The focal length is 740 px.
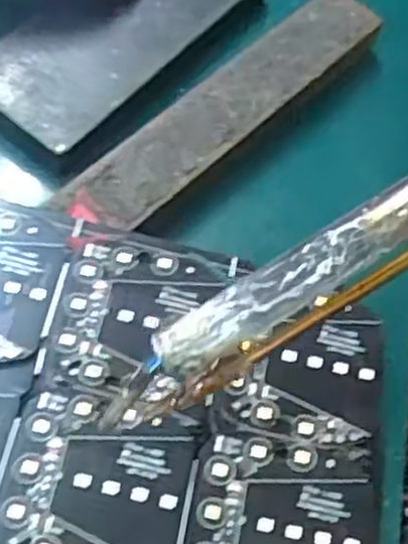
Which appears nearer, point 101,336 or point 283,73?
point 101,336

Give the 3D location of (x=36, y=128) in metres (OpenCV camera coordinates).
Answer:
(-0.068, -0.058, 0.298)

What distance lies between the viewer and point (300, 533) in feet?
0.698

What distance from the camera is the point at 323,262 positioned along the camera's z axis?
0.169m

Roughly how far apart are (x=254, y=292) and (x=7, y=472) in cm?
9.3

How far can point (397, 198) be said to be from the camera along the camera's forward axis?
17.0cm

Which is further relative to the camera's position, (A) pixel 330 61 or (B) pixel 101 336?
(A) pixel 330 61

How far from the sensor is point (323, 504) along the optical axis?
21.8 cm

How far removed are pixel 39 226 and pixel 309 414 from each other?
0.107 m

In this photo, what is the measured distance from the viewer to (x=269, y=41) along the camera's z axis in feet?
1.111

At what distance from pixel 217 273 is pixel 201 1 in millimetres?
156

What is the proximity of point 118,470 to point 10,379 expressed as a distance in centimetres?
4.3

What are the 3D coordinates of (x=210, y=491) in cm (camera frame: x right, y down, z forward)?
(0.2, 6.4, 21.5)

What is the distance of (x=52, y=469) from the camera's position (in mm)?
209

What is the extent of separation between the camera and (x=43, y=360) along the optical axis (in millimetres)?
225

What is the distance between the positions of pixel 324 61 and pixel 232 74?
0.145ft

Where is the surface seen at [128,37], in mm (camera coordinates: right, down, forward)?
(-34, -103, 330)

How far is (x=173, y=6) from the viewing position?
1.123ft

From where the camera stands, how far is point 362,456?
229 mm

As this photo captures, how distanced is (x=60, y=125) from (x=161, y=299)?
101 millimetres

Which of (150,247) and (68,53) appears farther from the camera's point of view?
(68,53)
